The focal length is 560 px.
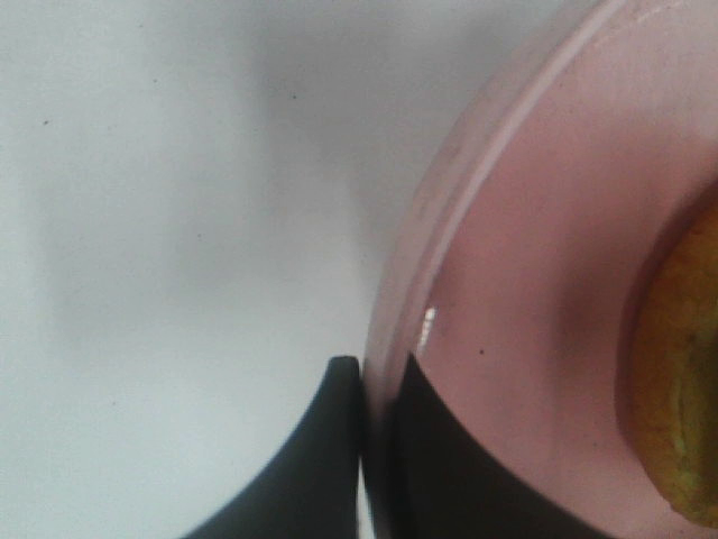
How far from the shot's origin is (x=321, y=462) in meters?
0.077

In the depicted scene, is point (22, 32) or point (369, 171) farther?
point (369, 171)

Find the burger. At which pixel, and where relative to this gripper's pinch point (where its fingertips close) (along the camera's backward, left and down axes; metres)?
(680,382), offset (-0.023, -0.081, 0.002)

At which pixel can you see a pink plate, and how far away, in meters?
[540, 225], 0.134 meters

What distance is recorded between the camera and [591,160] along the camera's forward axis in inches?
5.25

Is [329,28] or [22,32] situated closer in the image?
[22,32]

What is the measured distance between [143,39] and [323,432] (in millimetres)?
119

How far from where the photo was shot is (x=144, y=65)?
152 mm

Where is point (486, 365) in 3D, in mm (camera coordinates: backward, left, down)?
(-138, -31, 29)

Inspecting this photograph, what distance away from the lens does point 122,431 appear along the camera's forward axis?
0.584 ft

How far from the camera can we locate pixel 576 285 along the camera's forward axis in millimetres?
143

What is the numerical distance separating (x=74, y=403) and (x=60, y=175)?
2.71 inches

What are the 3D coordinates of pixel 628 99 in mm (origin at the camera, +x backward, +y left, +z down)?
(-131, -62, -35)

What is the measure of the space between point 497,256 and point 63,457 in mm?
144

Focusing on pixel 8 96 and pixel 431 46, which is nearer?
pixel 8 96

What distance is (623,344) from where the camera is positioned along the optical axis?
15.0cm

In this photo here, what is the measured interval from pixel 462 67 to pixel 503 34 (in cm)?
1.8

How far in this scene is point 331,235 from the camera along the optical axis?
18.7 centimetres

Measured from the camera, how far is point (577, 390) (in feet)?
0.491
